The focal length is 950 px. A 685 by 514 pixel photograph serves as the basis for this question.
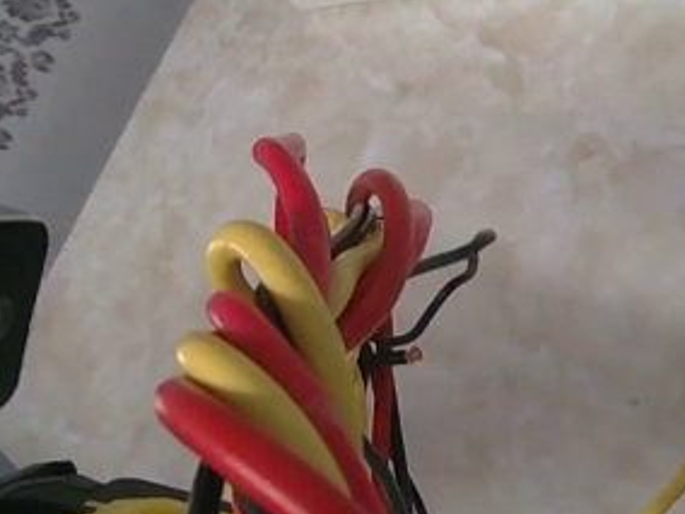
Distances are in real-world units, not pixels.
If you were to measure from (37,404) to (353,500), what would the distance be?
0.552m

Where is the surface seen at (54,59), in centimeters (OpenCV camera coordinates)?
(-19.1, -13.2, 68.6)

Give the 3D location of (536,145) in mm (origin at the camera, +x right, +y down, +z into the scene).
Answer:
(81, -46, 394)

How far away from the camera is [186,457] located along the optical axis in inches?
18.56

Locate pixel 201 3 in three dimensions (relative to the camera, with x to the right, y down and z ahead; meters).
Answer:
(-0.089, -0.163, 0.651)

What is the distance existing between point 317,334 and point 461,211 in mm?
323

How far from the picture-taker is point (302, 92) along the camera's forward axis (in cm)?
52.9

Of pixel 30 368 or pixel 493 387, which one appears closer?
pixel 493 387

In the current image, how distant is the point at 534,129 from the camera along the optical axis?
0.399 metres

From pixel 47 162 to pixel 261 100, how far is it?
21.4 cm

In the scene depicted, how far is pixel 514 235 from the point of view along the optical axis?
0.382 metres

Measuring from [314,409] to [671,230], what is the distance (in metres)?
0.278

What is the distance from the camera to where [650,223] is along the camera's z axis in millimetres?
340

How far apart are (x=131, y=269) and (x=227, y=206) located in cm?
8.2

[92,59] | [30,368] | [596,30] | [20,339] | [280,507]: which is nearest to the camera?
[280,507]

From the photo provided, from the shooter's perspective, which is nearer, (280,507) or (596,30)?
(280,507)

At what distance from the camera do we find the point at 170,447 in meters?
0.483

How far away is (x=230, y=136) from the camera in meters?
0.561

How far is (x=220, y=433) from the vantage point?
7.6cm

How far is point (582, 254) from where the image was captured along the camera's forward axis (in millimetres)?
355

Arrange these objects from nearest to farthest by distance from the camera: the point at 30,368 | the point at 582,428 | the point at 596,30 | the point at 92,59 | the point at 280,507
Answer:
the point at 280,507 < the point at 582,428 < the point at 596,30 < the point at 30,368 < the point at 92,59

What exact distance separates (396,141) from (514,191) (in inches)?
3.30
